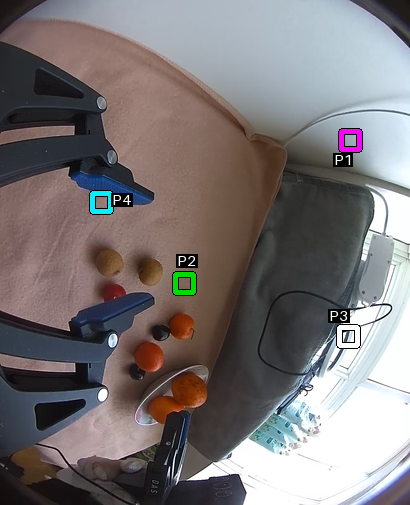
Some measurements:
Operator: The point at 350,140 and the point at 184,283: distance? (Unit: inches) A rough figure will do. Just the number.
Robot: 12
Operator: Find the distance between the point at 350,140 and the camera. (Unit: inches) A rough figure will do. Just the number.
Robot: 6
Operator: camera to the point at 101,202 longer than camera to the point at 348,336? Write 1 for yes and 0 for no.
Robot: 0
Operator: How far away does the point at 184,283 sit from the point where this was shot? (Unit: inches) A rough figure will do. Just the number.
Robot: 10
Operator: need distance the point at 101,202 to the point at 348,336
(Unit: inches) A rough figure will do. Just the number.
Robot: 34
